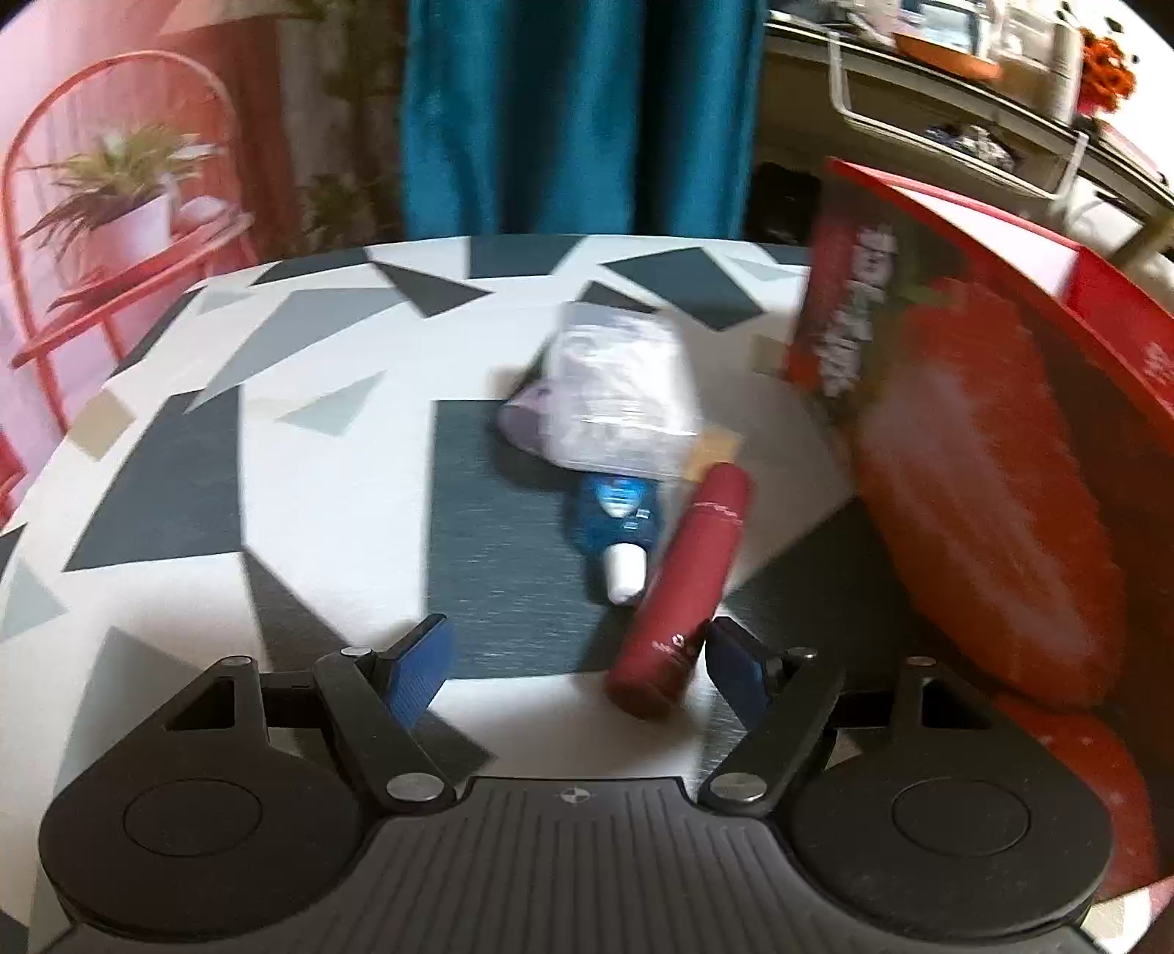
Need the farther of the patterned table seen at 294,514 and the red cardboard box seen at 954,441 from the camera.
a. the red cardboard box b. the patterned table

b. the patterned table

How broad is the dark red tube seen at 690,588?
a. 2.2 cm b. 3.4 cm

a. 2.2 cm

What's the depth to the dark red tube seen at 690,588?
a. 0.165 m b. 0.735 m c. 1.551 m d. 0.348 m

a. 0.165 m

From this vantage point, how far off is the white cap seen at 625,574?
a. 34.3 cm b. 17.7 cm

b. 17.7 cm

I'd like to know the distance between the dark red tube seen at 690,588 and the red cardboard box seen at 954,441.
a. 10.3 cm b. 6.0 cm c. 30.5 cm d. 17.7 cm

a. 10.3 cm

